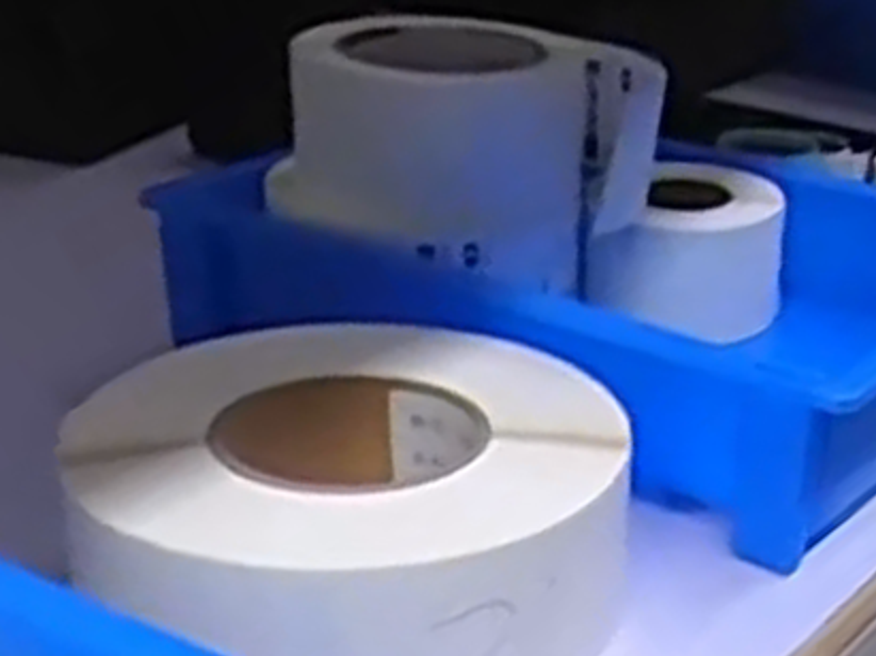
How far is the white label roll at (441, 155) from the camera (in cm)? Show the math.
Endpoints: (290, 97), (653, 171)
True size ≈ 14.8 cm
Size in the image = √((653 − 290)² + (171 − 97)²) = 370 px
Focal length ≈ 1650 px
Depth = focal length × true size ÷ size in the image = 1650 × 14.8 ÷ 370 = 66.0 cm
